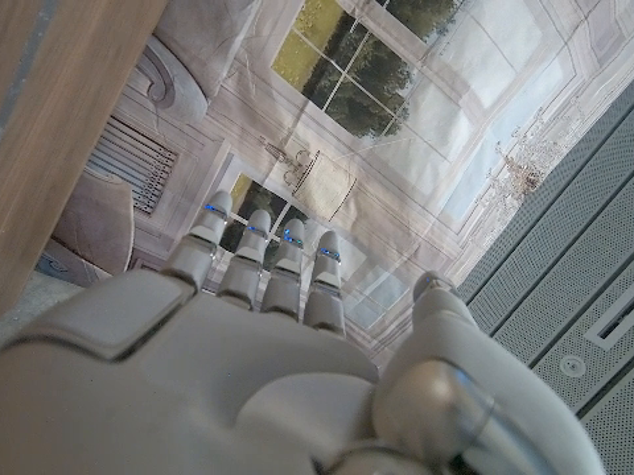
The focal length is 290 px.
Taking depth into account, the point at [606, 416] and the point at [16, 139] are 162.2 centimeters apart.
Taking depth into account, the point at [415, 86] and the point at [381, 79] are 6.8 centimeters apart.
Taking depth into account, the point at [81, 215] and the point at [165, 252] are 16.7 centimeters apart.
